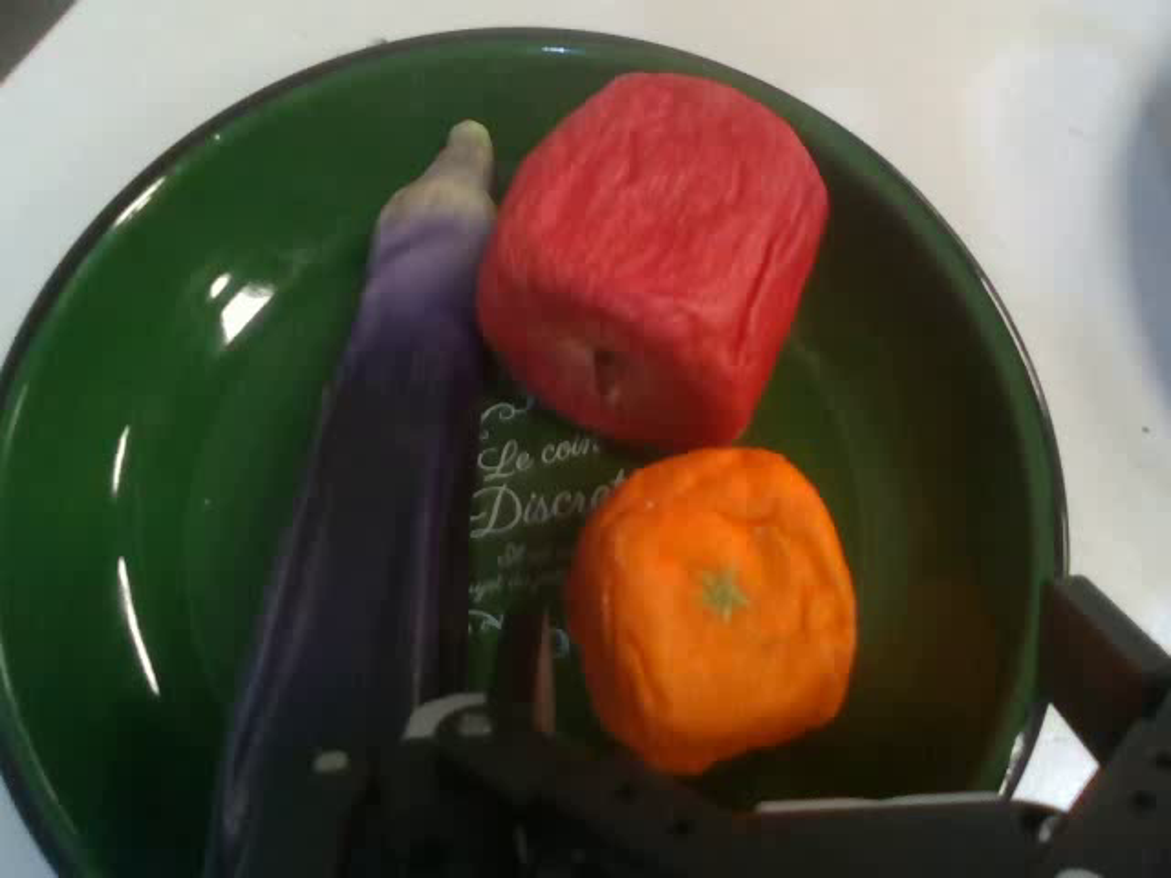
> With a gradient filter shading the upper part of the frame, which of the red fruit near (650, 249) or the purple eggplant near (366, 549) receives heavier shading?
the red fruit
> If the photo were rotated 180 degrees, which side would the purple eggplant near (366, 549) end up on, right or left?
right
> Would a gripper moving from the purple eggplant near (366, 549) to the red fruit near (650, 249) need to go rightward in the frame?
yes
